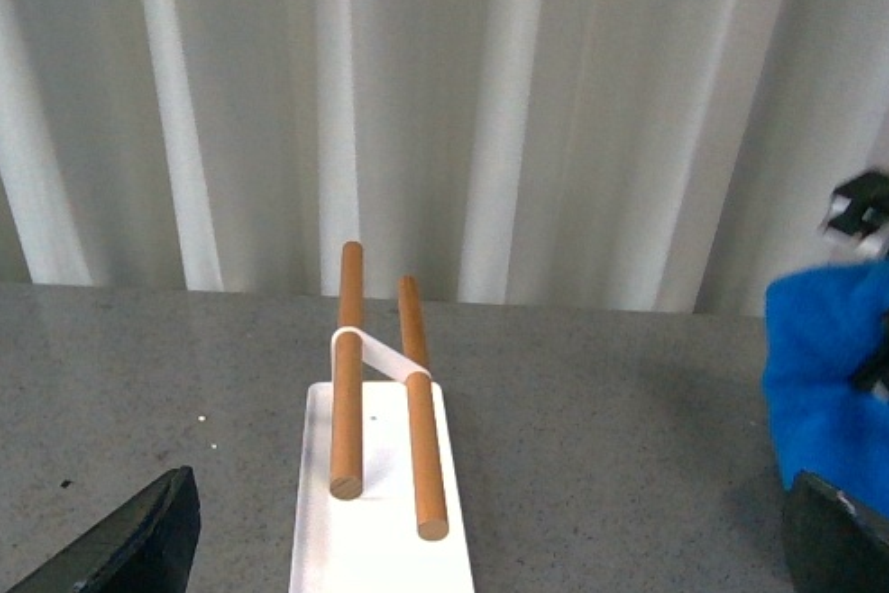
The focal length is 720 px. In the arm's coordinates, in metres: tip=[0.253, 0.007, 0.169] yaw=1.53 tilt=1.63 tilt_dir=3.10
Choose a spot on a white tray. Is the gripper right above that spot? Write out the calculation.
White tray: at (375, 590)
Going straight down, the gripper lands: below the picture
Offset right in the picture ~ -0.026 m
Offset up in the picture ~ 0.230 m
Picture right, in the arm's axes = (cos(yaw), sin(yaw)) = (cos(1.53), sin(1.53)) = (0.041, 0.999)
Picture up, in the arm's axes = (-sin(yaw), cos(yaw)) = (-0.999, 0.041)
Move = offset right * picture right + offset up * picture up = -0.026 * (0.041, 0.999) + 0.230 * (-0.999, 0.041) = (-0.231, -0.017) m
New position = tip + move = (0.253, 0.007) + (-0.231, -0.017) = (0.022, -0.010) m
Distance to move = sqrt((-0.231)**2 + (-0.017)**2) = 0.232 m
Lined up (within 0.02 m)? 0.232 >= 0.02, so no
